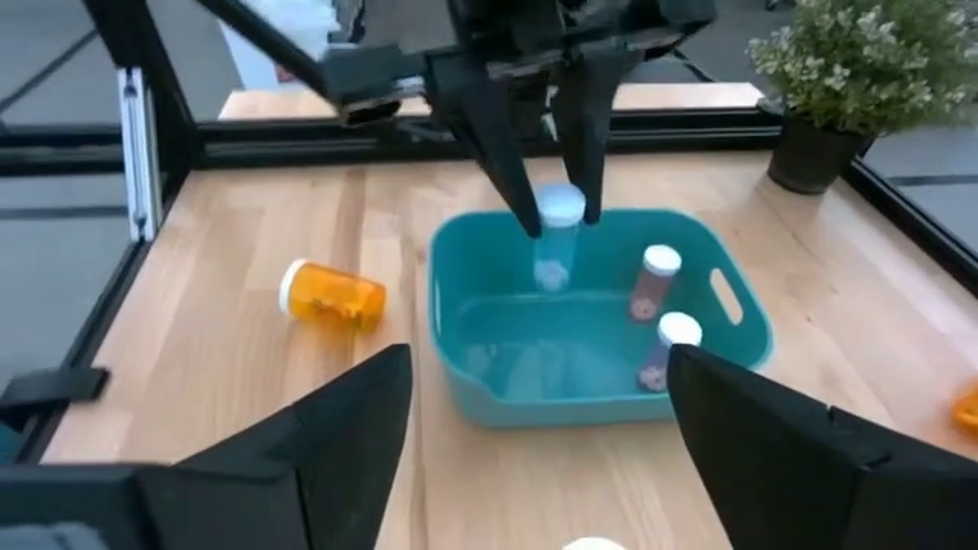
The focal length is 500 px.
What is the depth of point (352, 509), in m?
0.074
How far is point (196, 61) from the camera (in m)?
2.370
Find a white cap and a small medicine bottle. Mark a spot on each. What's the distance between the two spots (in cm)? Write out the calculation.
White cap: at (561, 203), depth ≈ 23.7 cm
Small medicine bottle: at (327, 297), depth ≈ 35.6 cm
Offset across the image ≈ 15.9 cm
Depth offset = 35.6 - 23.7 = 11.9 cm
Straight-line distance = √(offset across the image² + depth offset²) = √(15.9² + 11.9²) = 19.9 cm
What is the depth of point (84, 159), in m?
0.492
